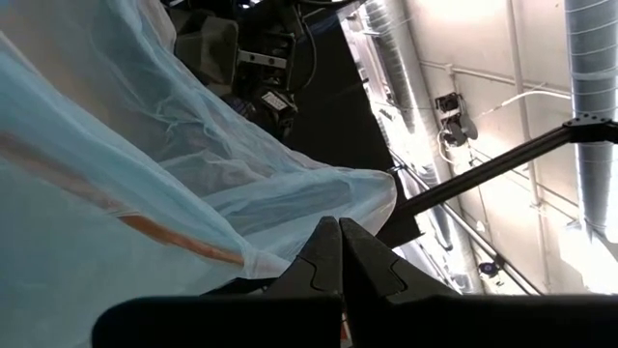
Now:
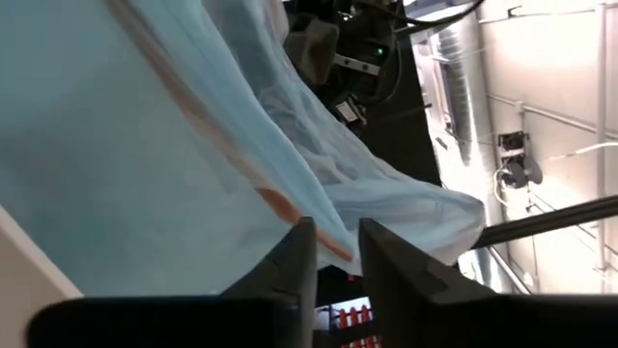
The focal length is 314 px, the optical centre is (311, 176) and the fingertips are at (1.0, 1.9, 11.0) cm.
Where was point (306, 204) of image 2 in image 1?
[181, 221]
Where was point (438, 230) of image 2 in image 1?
[352, 213]
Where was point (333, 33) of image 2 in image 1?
[231, 29]
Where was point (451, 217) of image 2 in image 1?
[363, 197]
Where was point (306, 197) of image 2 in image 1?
[180, 213]
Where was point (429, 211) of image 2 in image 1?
[342, 194]
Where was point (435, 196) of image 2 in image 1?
[347, 179]
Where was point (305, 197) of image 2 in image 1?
[179, 214]
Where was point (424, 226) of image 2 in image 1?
[339, 211]
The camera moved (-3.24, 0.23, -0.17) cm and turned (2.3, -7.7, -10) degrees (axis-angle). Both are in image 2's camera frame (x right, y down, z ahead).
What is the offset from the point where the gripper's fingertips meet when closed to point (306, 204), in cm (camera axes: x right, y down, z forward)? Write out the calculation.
Same point in image 1: (181, 221)
Lens distortion: small
Without the rotation = (181, 221) rotated by (-2.3, 7.7, 10) degrees = (221, 213)
Shift in x = 221 - 306 = -85 px
Pixels from centre = 221 - 311 = -90 px
Depth = (focal length * move right - pixels from centre * move ahead) / shift = (314 * (-3.24) - (-90) * (-0.17)) / (-85) = (-1017.36 - 15.3) / (-85) = -1032.66 / (-85) = 12.1 cm
Right of the camera = (x - centre x) * depth / focal length = (306 - 311) * 12.1 / 314 = -0.2 cm
Down from the camera = (y - centre y) * depth / focal length = (204 - 176) * 12.1 / 314 = 1.1 cm
Offset = (right, down, depth) - fingertips = (-0.2, 1.1, 12.1) - (1.0, 1.9, 11.0) = (-1.2, -0.8, 1.1) cm
Between the fingers? maybe
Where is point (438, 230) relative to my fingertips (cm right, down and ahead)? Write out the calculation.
Same point in image 1: (352, 213)
Lens distortion: small
Without the rotation = (352, 213) rotated by (-2.3, 7.7, 10) degrees = (388, 237)
Shift in x = 388 - 438 = -50 px
Pixels from centre = 388 - 311 = 77 px
Depth = (focal length * move right - pixels from centre * move ahead) / shift = (314 * (-3.24) - 77 * (-0.17)) / (-50) = (-1017.36 - (-13.09)) / (-50) = -1004.27 / (-50) = 20.1 cm
Right of the camera = (x - centre x) * depth / focal length = (438 - 311) * 20.1 / 314 = 8.1 cm
Down from the camera = (y - centre y) * depth / focal length = (230 - 176) * 20.1 / 314 = 3.5 cm
Offset = (right, down, depth) - fingertips = (8.1, 3.5, 20.1) - (1.0, 1.9, 11.0) = (7.1, 1.6, 9.1) cm
Between the fingers? no
